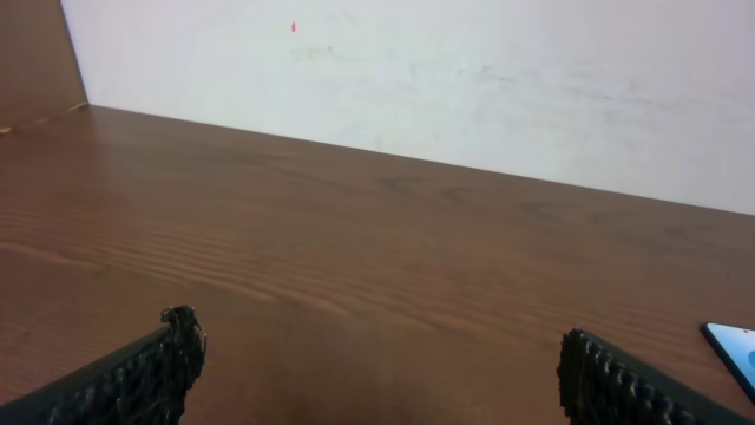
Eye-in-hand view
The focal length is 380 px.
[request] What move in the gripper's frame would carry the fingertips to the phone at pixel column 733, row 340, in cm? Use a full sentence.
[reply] In the end effector's own frame, reaching the phone at pixel column 733, row 340 takes a move of 31.5 cm to the right, 17.9 cm down and 18.4 cm forward.
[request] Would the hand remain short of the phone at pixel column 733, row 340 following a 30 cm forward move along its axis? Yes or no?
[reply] No
